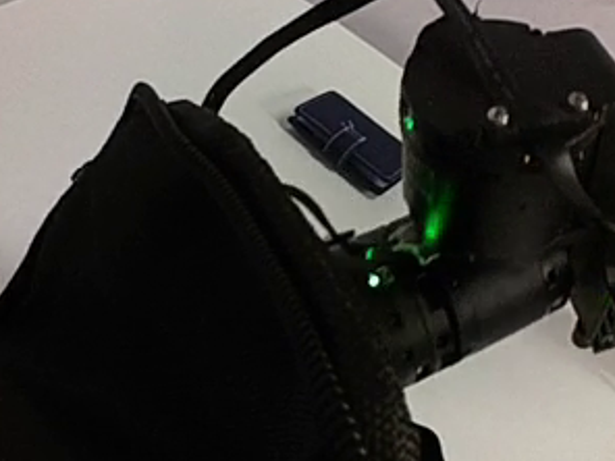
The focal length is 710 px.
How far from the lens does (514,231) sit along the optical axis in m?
0.206

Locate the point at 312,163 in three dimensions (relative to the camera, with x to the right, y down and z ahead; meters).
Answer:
(0.004, -0.057, 0.592)

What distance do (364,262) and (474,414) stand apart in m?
0.292

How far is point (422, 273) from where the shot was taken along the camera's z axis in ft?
0.753

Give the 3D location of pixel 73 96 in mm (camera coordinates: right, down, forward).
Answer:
(-189, -107, 544)

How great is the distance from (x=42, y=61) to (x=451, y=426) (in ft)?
1.419

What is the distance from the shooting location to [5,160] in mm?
476

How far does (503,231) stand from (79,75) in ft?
1.485

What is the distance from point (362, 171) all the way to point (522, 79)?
40.8 centimetres

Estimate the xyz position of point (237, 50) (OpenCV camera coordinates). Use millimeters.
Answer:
(-68, -172, 662)

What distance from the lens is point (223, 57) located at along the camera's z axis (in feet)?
2.125

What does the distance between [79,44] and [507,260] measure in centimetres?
48.3

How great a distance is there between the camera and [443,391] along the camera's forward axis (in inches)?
19.07

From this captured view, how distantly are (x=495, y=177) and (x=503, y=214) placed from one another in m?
0.019

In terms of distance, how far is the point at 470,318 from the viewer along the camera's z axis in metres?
0.230

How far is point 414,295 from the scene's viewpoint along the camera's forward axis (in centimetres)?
22.8

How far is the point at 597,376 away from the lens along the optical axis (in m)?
0.549

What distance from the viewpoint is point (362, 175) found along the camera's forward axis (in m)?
0.585
